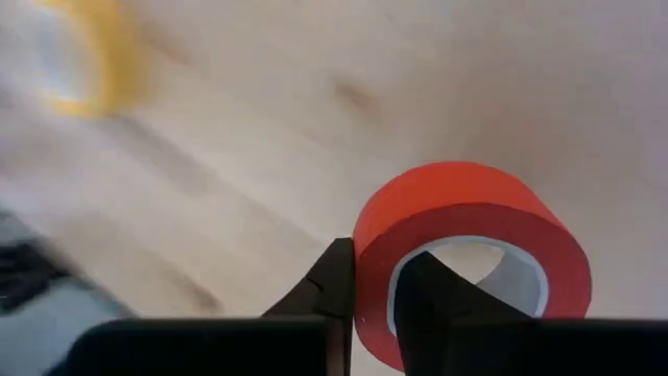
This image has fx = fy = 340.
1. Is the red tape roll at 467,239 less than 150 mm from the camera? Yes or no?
yes
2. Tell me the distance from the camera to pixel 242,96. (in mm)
In camera coordinates, pixel 242,96 has a depth of 142 mm.
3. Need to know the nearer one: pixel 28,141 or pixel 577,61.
Weighing pixel 28,141 against pixel 577,61 for camera distance, the nearer is pixel 577,61.
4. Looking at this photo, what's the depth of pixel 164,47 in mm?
As far as I can tell, pixel 164,47 is 146 mm from the camera.
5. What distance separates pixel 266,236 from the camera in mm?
Pixel 266,236 is at a depth of 169 mm.
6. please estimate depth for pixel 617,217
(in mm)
The camera sees pixel 617,217 at a depth of 109 mm.
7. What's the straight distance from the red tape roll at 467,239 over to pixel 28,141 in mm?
The real-world distance between the red tape roll at 467,239 and pixel 28,141 is approximately 266 mm.
